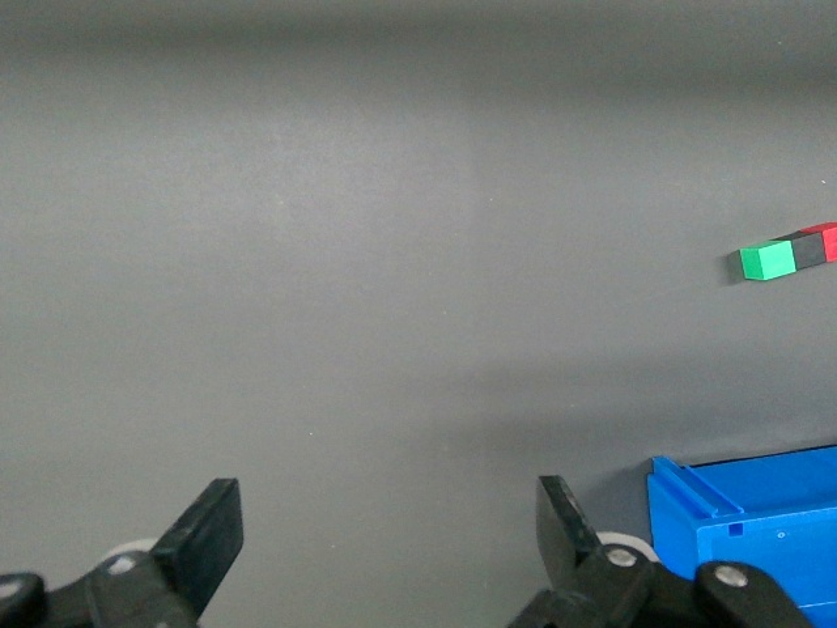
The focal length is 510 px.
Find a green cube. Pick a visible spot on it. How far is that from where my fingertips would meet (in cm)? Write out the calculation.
Where the fingertips would meet: pixel (390, 511), depth ≈ 16.4 cm
Green cube: pixel (768, 261), depth ≈ 53.5 cm
Ahead = object depth − fingertip depth = 53.5 − 16.4 = 37.1 cm
Right of the fingertips ≈ 37.9 cm
Down from the fingertips ≈ -12.5 cm
Total distance = √(ahead² + right² + down²) = √(37.1² + 37.9² + (-12.5)²) = 54.5 cm
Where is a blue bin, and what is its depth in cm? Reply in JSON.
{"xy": [763, 510], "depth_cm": 46.8}
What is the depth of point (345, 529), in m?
0.611
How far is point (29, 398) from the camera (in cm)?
58.7
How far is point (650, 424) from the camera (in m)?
0.595
